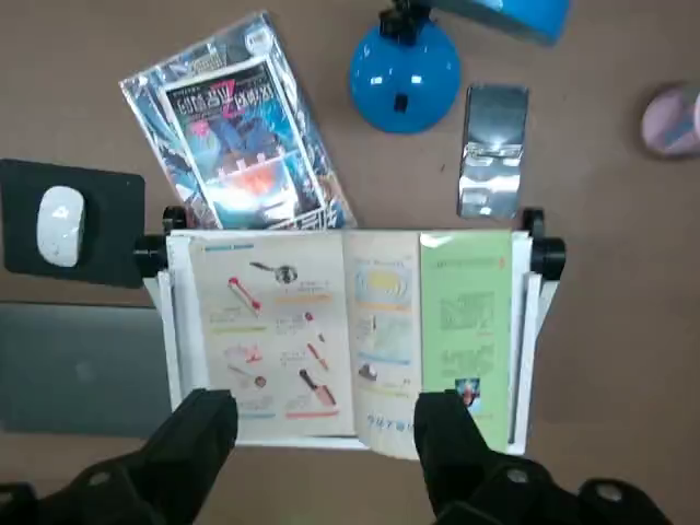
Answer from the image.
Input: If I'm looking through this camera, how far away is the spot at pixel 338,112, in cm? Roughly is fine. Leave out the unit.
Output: 55
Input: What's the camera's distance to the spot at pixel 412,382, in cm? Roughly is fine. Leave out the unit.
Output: 43
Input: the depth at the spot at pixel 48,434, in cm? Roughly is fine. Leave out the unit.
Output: 66
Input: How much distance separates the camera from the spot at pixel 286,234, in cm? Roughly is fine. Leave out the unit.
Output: 46
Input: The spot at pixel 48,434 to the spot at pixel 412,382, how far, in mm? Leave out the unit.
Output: 608
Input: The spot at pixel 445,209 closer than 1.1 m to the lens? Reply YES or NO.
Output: YES
